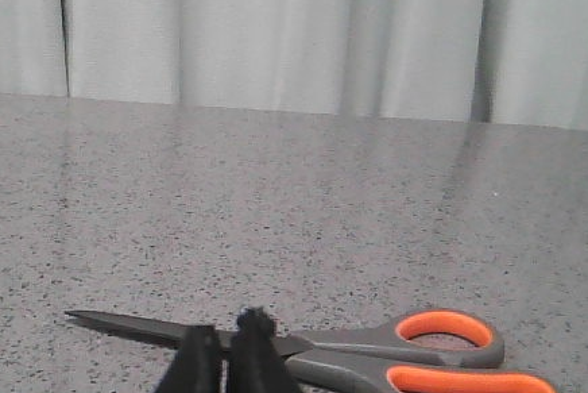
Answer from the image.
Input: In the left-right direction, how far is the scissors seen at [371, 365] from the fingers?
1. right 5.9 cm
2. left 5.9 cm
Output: 1
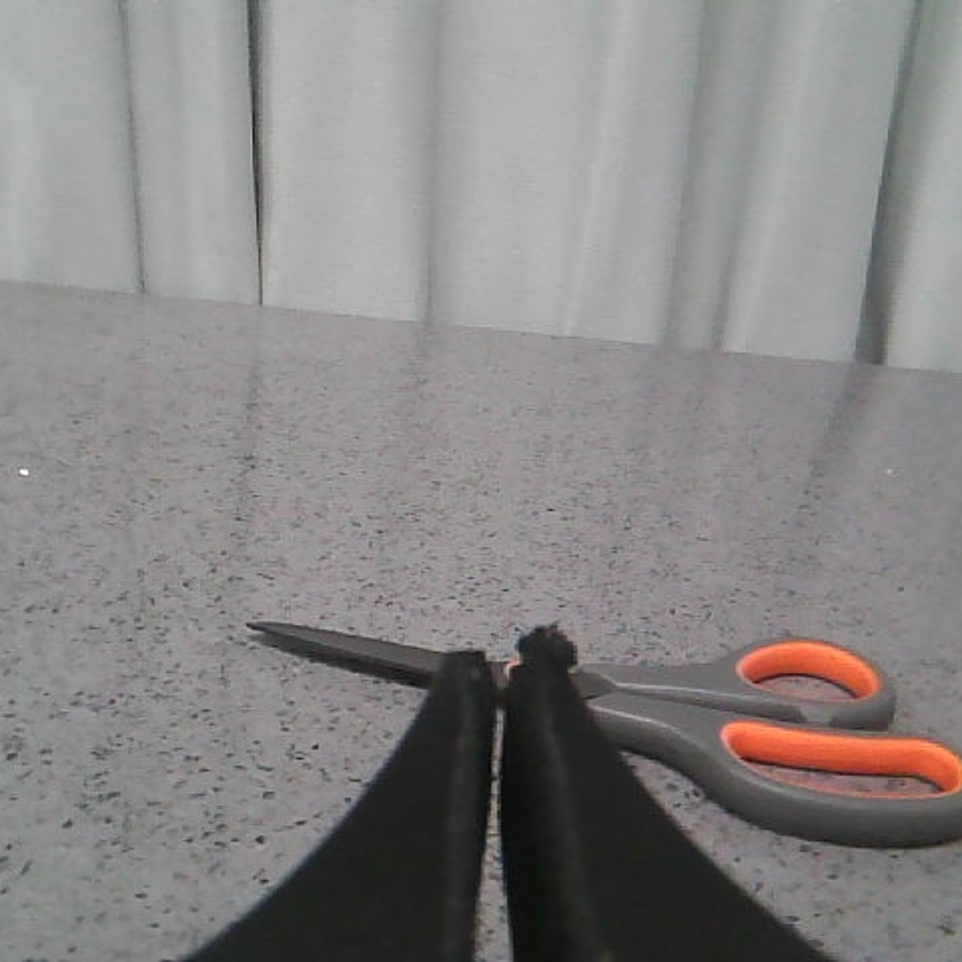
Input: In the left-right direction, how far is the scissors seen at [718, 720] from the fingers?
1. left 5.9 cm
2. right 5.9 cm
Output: 2
